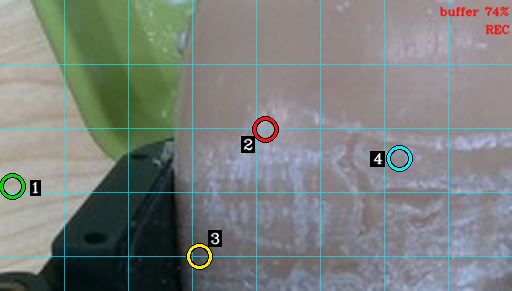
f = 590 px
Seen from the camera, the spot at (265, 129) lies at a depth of 7 cm.
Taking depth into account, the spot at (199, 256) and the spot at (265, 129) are 2 cm apart.
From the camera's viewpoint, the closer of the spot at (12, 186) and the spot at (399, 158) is the spot at (399, 158).
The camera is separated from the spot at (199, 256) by 8 cm.
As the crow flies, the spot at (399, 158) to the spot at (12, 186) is 17 cm.
